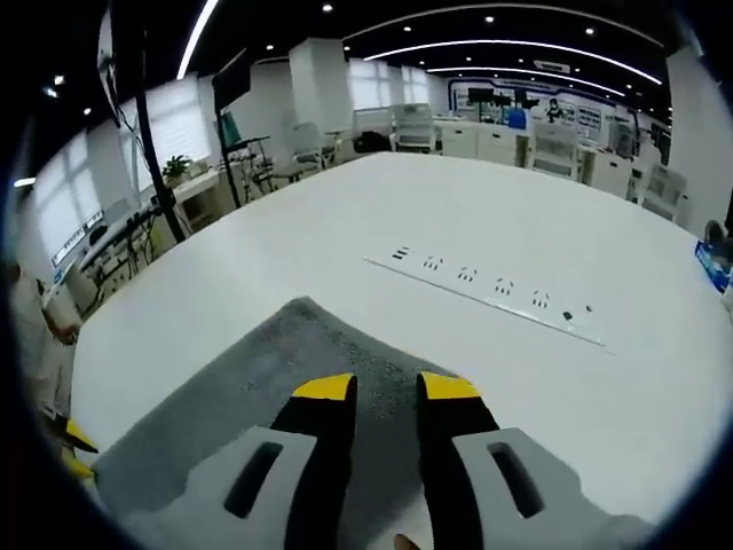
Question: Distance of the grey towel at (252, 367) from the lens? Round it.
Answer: 17 cm

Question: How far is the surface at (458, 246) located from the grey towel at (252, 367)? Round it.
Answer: 26 cm

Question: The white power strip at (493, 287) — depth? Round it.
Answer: 23 cm

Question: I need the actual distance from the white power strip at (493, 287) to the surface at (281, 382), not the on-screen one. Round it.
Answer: 21 cm

